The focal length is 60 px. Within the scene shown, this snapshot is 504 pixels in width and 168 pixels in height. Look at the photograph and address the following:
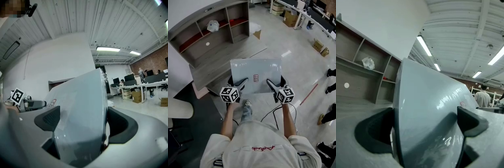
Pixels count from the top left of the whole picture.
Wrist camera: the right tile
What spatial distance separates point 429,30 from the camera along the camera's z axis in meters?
1.625

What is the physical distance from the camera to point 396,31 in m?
0.619

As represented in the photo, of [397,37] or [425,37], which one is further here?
[425,37]

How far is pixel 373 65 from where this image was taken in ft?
1.563

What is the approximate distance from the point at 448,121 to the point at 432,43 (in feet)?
9.312

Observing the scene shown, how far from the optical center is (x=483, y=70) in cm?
238.9

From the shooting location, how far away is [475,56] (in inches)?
72.35

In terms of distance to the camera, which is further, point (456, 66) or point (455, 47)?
point (456, 66)

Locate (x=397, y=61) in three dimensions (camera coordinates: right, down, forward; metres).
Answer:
(-0.283, -0.284, 0.725)

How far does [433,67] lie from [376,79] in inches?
188.10

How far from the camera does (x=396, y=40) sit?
2.226 feet

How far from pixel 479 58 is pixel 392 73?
327.4cm

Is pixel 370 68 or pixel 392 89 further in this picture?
pixel 392 89

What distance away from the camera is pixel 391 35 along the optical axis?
1.945ft

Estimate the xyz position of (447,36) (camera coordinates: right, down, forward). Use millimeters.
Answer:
(875, -1603, 1582)

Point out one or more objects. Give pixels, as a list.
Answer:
- panel (427, 114)

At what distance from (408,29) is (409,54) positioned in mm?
3355

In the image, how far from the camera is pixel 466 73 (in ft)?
12.684
